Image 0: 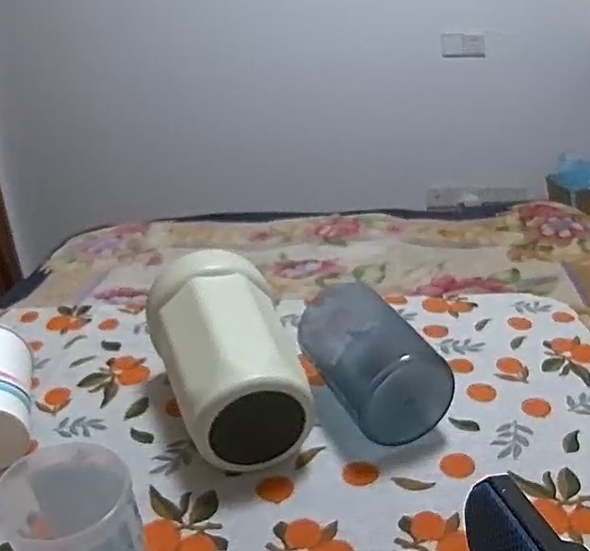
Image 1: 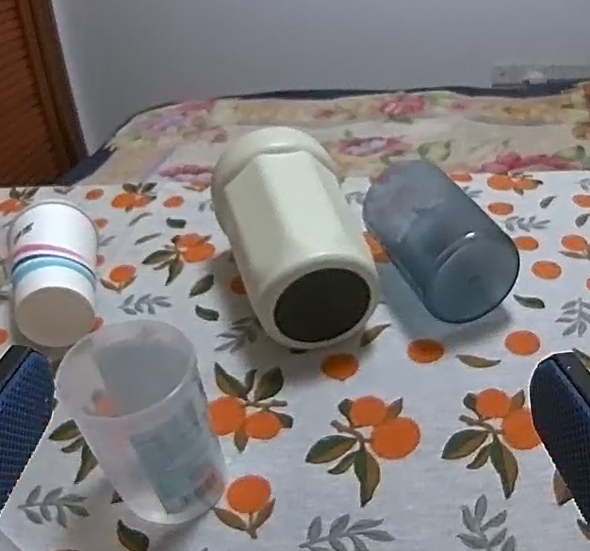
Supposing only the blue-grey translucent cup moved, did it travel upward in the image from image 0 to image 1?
yes
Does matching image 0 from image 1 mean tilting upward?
yes
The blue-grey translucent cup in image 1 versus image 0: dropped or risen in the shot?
risen
